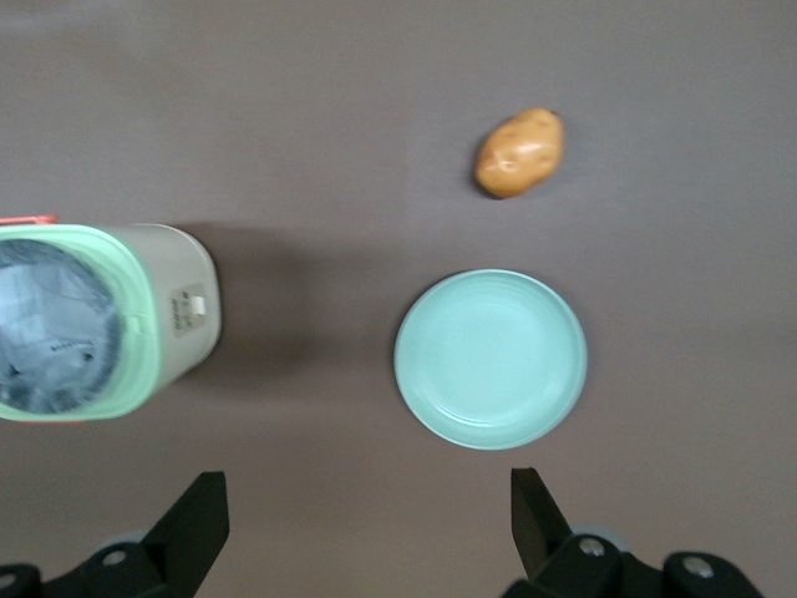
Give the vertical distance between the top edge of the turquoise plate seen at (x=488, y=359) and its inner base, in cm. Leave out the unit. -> 1.4
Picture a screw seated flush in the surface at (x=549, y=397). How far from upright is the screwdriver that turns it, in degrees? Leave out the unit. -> 19
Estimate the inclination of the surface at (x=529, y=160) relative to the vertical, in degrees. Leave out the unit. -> 77
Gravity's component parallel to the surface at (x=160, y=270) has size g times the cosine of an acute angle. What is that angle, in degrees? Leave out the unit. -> 5
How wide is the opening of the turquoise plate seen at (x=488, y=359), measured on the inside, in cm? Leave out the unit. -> 18.9
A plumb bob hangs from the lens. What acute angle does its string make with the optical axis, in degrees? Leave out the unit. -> 11
